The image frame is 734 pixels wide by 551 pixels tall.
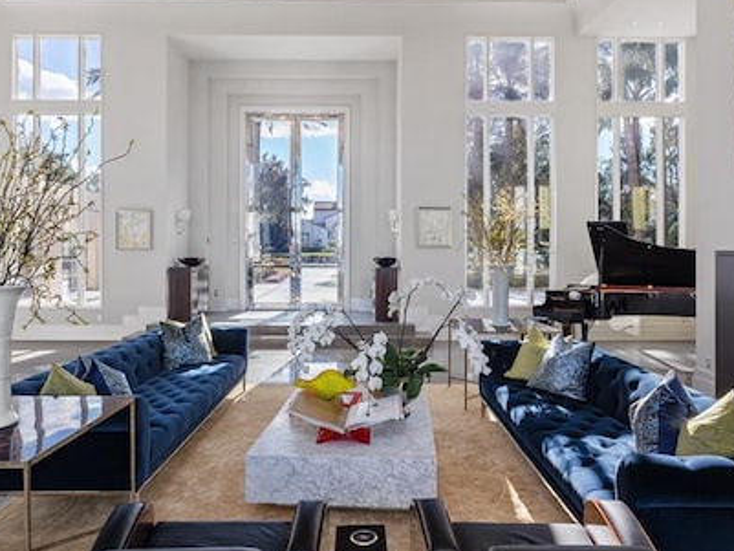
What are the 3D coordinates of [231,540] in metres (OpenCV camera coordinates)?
(-0.45, 0.88, 2.03)

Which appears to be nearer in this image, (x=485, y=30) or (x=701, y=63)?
(x=701, y=63)

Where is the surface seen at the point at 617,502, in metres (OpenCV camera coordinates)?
(0.86, 0.77, 2.09)

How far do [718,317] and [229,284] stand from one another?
289 inches

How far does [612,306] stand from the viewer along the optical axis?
6.46 m

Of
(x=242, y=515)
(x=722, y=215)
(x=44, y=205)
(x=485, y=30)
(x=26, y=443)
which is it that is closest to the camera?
(x=26, y=443)

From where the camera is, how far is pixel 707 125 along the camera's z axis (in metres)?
5.37

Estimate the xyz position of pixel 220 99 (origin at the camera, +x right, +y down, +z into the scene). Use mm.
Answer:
(-2514, -3017, 10103)

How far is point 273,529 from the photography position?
2.16m

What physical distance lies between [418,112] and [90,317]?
5811 millimetres

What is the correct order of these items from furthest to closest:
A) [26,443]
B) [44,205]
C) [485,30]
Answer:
[485,30] > [44,205] > [26,443]

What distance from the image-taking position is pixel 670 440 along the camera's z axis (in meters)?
2.58

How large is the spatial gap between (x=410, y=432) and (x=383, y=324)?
17.5 feet

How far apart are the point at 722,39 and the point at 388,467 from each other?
15.4ft

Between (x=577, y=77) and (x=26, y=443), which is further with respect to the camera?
(x=577, y=77)

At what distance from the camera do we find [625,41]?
9065mm

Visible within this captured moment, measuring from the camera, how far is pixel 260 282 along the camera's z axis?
417 inches

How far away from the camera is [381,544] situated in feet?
5.32

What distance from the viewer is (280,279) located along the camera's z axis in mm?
10636

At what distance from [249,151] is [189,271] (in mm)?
2704

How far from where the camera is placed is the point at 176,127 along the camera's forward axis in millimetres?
9313

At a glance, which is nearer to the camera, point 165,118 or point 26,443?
point 26,443

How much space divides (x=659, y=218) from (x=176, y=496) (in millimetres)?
8294
